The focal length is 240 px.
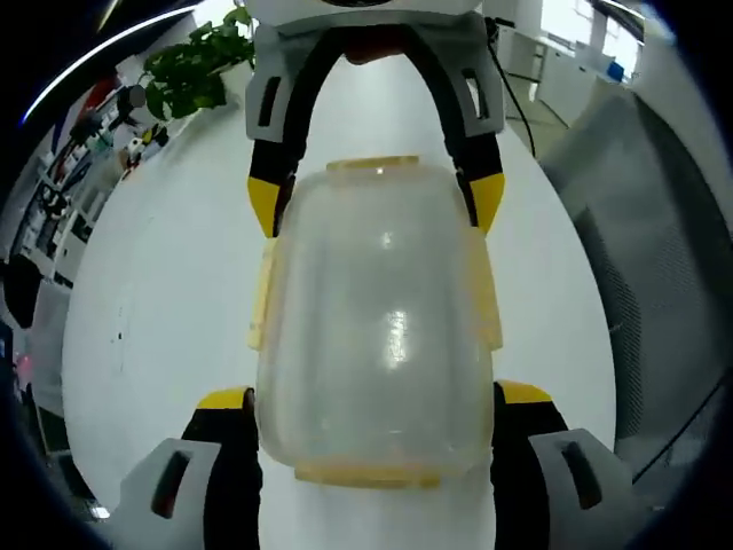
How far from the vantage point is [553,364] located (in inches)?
5.70

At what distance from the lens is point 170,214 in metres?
0.275

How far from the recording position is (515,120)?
5.104 feet

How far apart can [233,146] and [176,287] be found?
0.259 meters

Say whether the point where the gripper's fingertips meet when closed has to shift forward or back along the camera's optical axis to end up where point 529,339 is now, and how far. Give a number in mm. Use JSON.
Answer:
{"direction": "forward", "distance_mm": 33}

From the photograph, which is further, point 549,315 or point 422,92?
point 422,92

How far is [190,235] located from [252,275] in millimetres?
138

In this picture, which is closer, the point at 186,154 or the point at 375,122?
the point at 375,122

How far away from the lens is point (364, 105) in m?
0.317

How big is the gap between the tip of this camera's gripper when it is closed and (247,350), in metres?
0.116

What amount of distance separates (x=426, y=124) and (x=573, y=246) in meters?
0.239

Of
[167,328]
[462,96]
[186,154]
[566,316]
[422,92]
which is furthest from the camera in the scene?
[186,154]

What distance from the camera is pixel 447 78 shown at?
0.261 ft

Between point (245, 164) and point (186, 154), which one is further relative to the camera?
point (186, 154)

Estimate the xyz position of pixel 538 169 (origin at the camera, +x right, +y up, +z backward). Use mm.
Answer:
(207, 133, -229)

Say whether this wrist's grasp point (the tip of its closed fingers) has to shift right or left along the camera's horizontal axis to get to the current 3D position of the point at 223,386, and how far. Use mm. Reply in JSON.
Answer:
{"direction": "left", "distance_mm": 126}

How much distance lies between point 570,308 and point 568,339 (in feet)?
0.093

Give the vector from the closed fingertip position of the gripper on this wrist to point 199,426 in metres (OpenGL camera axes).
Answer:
(-0.059, -0.003, 0.068)

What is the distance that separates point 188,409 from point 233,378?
0.074 meters

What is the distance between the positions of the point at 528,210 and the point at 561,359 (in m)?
0.148

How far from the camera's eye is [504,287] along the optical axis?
0.582 feet

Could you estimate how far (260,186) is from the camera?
0.118m

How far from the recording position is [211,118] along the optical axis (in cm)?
43.0

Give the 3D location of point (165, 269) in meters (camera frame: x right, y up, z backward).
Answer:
(-0.268, 0.008, -0.229)

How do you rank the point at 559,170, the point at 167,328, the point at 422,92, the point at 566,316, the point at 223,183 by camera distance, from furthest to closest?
the point at 422,92 > the point at 223,183 > the point at 559,170 > the point at 167,328 > the point at 566,316

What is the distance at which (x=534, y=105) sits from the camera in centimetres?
170.0

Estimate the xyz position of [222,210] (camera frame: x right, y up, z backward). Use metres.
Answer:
(-0.186, 0.082, -0.252)
